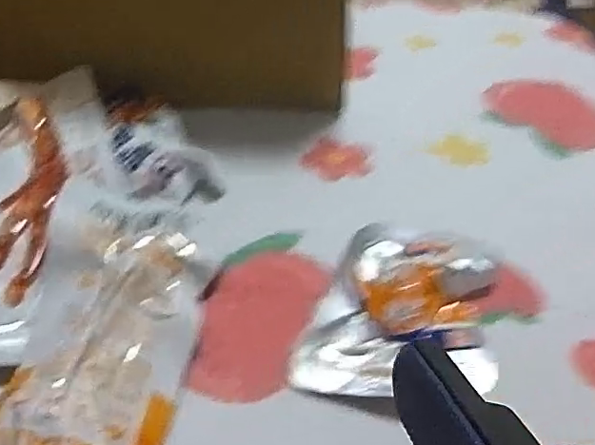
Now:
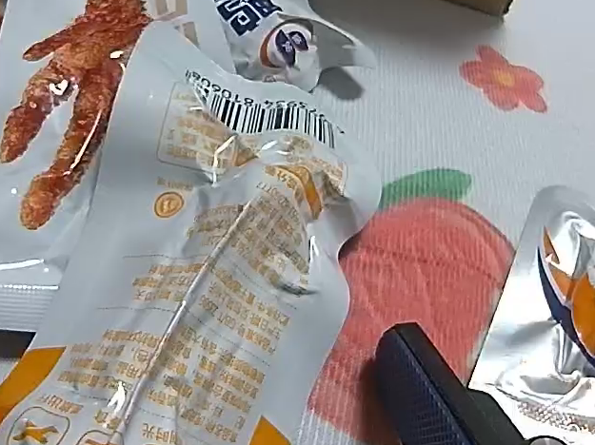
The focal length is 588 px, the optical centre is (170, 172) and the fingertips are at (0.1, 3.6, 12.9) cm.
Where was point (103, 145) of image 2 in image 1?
[48, 254]
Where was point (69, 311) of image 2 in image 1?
[37, 347]
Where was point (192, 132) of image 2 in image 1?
[96, 238]
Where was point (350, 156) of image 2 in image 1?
[204, 236]
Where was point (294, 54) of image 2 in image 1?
[167, 179]
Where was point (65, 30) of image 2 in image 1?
[19, 189]
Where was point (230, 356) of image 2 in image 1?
[125, 355]
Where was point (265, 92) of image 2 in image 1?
[144, 207]
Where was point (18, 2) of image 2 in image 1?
out of view
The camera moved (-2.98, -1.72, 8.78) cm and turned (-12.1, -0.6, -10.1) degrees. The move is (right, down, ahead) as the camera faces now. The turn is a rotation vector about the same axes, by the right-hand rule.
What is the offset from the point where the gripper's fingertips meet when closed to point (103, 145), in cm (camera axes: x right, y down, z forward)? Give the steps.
Match in image 1: (48, 254)
Lens distortion: too large to triangulate
Estimated depth ≈ 12.6 cm
Right of the camera = (x - centre x) · depth / focal length = (103 - 170) · 12.6 / 588 = -1.4 cm
Down from the camera = (y - centre y) · depth / focal length = (145 - 172) · 12.6 / 588 = -0.6 cm
From the fingertips = (right, down, depth) - fingertips = (-1.4, -0.6, 12.6) - (0.1, 3.6, 12.9) = (-1.5, -4.2, -0.3) cm
Between the fingers? no
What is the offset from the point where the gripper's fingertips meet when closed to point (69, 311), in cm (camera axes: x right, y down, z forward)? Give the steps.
Match in image 1: (37, 347)
Lens distortion: small
With the camera's turn undone = (37, 347) rotated by (12.1, 0.6, 10.1) degrees = (31, 194)
Parallax in y = 194 - 311 = -117 px
Pixels from centre = 194 - 172 = 22 px
Depth = (focal length · move down - pixels from centre · move ahead) / parallax = (588 · (-1.72) - 22 · 8.78) / (-117) = (-1011.36 - 193.16) / (-117) = -1204.52 / (-117) = 10.3 cm
Right of the camera = (x - centre x) · depth / focal length = (69 - 170) · 10.3 / 588 = -1.8 cm
Down from the camera = (y - centre y) · depth / focal length = (311 - 172) · 10.3 / 588 = 2.4 cm
From the fingertips = (right, down, depth) - fingertips = (-1.8, 2.4, 10.3) - (0.1, 3.6, 12.9) = (-1.9, -1.2, -2.6) cm
Between the fingers? maybe
